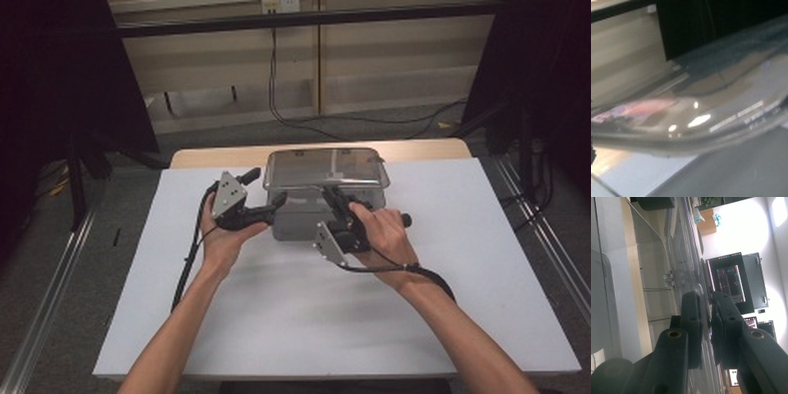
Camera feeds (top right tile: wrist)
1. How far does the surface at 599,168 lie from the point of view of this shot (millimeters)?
about 317 millimeters
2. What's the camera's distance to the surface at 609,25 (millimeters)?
about 1523 millimeters
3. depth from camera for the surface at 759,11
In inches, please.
about 57.4 inches
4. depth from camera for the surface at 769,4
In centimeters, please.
about 141.2 centimeters
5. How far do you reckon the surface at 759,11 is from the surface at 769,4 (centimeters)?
about 6.0 centimeters
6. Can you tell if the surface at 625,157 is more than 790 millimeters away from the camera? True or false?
false
